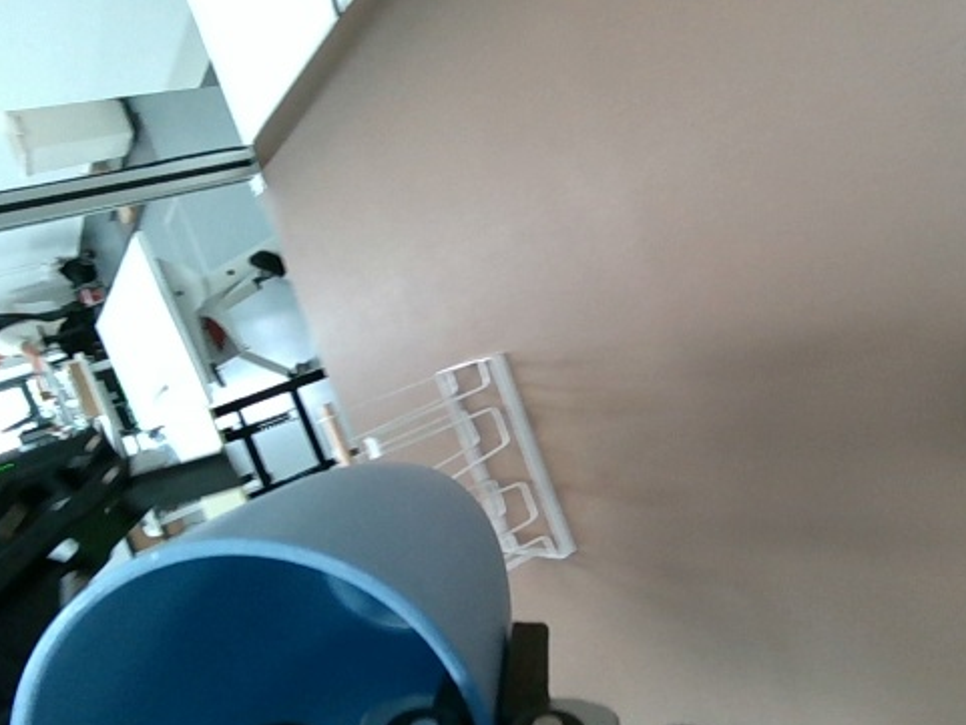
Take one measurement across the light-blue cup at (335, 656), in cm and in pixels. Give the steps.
Real span ≈ 7.9 cm
Edge pixels: (42, 639), (501, 666)
Span in the image = √((501 − 42)² + (666 − 639)²) = 460 px
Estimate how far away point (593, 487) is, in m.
0.762
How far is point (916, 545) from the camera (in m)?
0.496
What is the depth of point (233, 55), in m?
1.085
